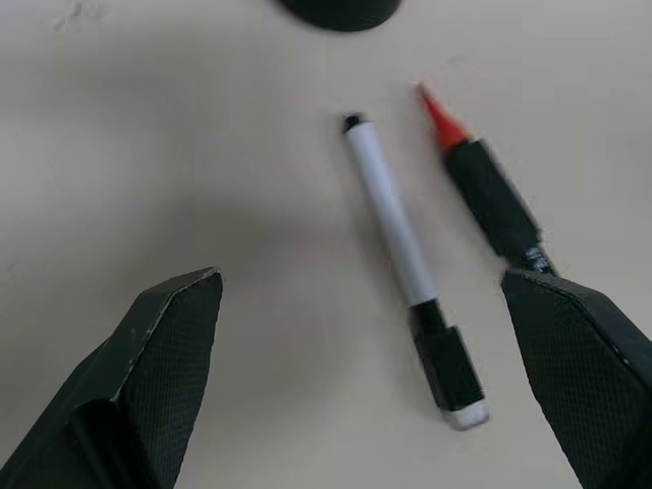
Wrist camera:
### please estimate depth for point <212, 302>
A rough figure will do.
Around 93 millimeters

### please estimate depth for point <463, 269>
A rough figure will do.
Around 143 millimeters

### please estimate depth for point <506, 170>
A rough figure will do.
Around 156 millimeters

### please estimate depth for point <169, 205>
A rough figure will do.
Around 127 millimeters

